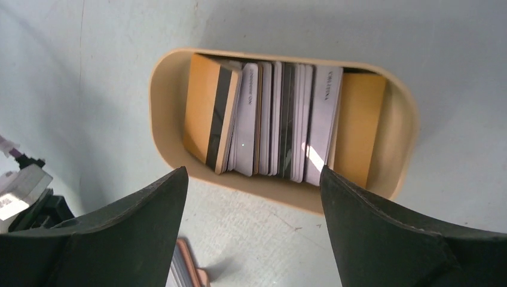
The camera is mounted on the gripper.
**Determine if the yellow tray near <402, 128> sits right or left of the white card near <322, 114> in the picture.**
Right

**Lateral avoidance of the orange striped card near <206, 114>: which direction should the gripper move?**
Right

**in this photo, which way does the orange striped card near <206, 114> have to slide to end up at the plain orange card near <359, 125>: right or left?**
Right

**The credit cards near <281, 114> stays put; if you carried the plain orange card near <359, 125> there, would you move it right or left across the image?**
Left

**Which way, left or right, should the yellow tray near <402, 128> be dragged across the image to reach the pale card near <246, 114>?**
Left

